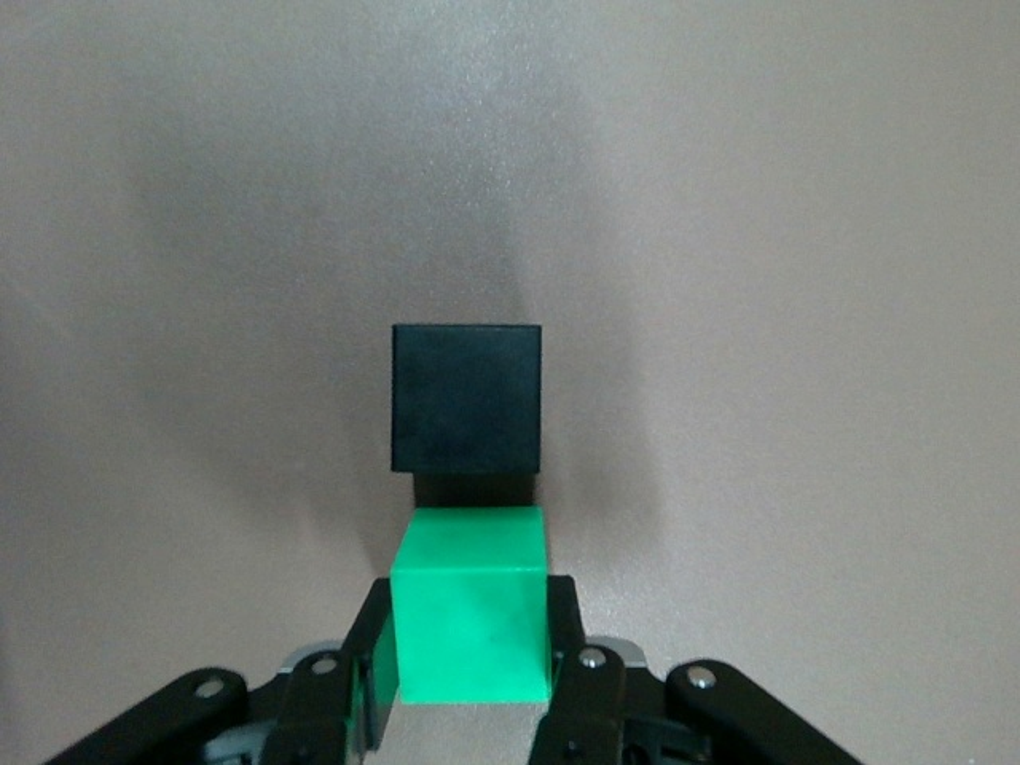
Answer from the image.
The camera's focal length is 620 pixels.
How much jaw opening does the black cube at pixel (x=466, y=378) require (mm)?

About 32 mm

Find the depth of the black cube at pixel (x=466, y=378). In mm, please.

About 136 mm

open gripper how much for the small bright green solid cube at pixel (x=469, y=572) (mm)?

About 33 mm

Find the real distance, not the image one, between the black cube at pixel (x=466, y=378) and the small bright green solid cube at pixel (x=469, y=572). In mm, please.

About 42 mm

